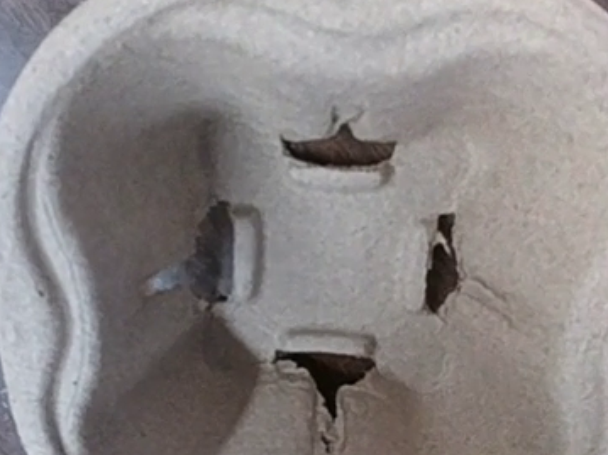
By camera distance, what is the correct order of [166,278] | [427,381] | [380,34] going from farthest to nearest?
1. [427,381]
2. [166,278]
3. [380,34]

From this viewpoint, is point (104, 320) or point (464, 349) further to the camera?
point (464, 349)

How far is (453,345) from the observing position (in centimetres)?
11.8

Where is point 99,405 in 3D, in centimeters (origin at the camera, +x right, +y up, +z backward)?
(-3.4, -2.9, -8.9)

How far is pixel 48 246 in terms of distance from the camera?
0.255 ft

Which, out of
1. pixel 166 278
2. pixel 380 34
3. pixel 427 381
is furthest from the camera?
pixel 427 381

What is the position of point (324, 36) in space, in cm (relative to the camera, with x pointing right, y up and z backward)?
(0.3, 2.4, -7.0)

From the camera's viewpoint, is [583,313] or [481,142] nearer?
[583,313]

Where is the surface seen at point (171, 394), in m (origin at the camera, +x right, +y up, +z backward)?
(-0.026, -0.033, -0.107)

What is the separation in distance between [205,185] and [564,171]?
69 millimetres

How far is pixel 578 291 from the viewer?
0.264 feet

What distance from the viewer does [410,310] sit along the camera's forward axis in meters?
0.122

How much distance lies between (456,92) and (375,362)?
0.065 metres

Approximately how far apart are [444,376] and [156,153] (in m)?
0.076

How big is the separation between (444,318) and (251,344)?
1.68 inches

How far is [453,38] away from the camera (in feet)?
0.232

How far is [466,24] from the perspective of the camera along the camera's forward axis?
6.9 cm

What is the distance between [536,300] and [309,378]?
54 mm

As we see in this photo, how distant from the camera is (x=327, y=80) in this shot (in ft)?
0.250

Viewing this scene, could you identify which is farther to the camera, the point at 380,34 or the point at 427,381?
the point at 427,381

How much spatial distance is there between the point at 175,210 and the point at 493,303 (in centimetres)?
6.2

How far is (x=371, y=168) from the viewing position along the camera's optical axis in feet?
0.377

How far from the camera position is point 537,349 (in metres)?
0.089
